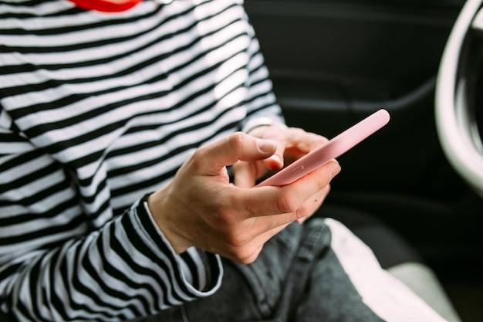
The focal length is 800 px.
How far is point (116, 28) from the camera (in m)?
0.838
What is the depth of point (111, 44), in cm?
83.1
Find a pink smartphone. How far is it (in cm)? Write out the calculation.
Position in the image: (329, 150)
Opposite edges: (257, 185), (388, 114)
Span in pixels = √((388 − 257)² + (185 − 114)²) = 149 px
True span ≈ 11.8 cm
Distance = focal length × true span ÷ span in pixels = 800 × 11.8 ÷ 149 = 63.4 cm
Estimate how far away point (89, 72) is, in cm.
80.6
